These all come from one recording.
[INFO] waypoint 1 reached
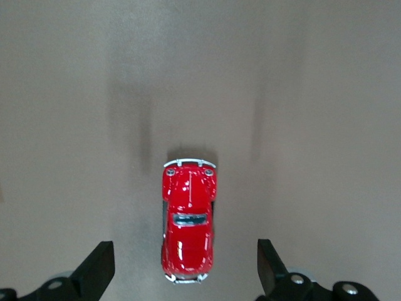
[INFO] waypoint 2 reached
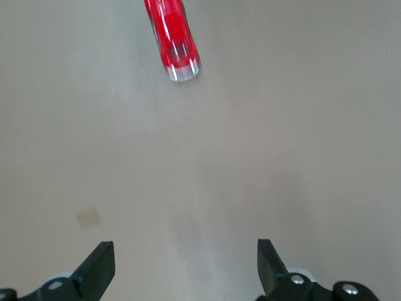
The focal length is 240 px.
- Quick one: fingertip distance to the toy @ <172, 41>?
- approx. 242 mm
